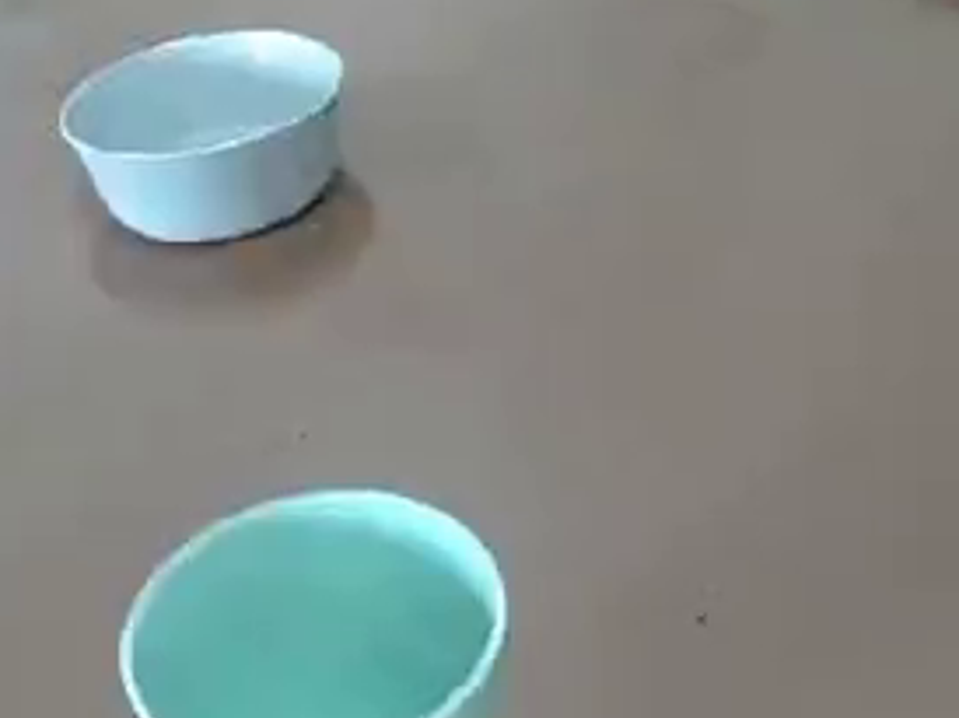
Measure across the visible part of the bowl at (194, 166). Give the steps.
True size ≈ 11.2 cm
Edges: (64, 136), (334, 136)
Apparent size = 334 − 64 = 270 px
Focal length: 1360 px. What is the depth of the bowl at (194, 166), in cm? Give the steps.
Distance = focal length × true size ÷ apparent size = 1360 × 11.2 ÷ 270 = 56.4 cm
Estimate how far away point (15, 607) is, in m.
0.40
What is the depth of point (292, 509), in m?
0.29
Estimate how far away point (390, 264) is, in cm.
52.8
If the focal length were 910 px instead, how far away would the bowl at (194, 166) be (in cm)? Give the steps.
Distance = focal length × true size ÷ apparent size = 910 × 11.2 ÷ 270 = 37.7 cm
